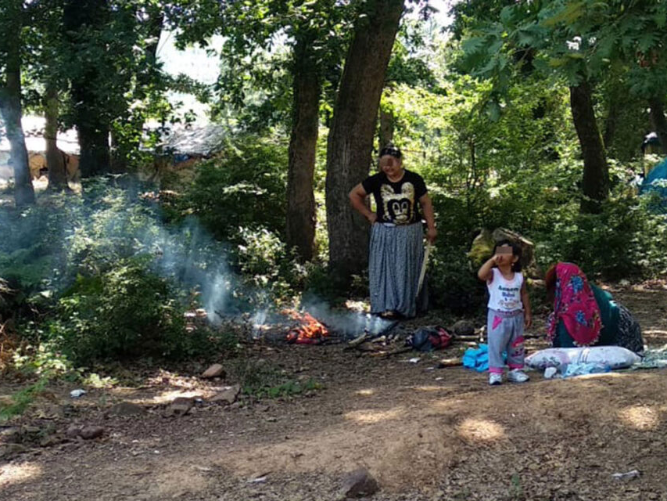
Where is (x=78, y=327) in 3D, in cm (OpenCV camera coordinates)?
(-244, 74, 766)

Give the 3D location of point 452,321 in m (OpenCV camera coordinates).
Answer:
(1.39, 0.83, 9.42)

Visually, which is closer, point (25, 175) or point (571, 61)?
point (571, 61)

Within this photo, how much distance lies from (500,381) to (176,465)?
8.56 feet

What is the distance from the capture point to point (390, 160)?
301 inches

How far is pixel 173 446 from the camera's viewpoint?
16.5ft

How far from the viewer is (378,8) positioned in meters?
9.89

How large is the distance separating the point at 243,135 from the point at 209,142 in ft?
30.4

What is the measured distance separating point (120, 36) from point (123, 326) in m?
4.12

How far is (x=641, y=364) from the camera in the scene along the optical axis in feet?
19.1

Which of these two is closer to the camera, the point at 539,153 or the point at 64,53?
the point at 64,53

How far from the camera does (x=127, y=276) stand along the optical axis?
7.96m

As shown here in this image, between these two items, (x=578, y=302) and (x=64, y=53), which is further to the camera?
(x=64, y=53)

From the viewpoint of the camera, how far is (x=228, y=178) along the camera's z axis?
1394 cm

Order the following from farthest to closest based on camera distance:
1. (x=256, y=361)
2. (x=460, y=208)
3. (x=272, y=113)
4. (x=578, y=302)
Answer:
(x=272, y=113), (x=460, y=208), (x=256, y=361), (x=578, y=302)

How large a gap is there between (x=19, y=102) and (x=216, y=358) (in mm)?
6632

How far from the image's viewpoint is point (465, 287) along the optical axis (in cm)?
967

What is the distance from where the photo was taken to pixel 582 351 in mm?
6056

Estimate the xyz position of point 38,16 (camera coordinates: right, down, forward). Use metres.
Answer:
(-4.13, -3.28, 11.21)

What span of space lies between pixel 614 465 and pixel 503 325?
2.12m

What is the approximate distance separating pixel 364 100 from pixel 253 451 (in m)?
6.57

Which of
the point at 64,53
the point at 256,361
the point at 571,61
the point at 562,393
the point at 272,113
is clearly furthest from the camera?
the point at 272,113

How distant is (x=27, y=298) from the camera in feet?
29.3
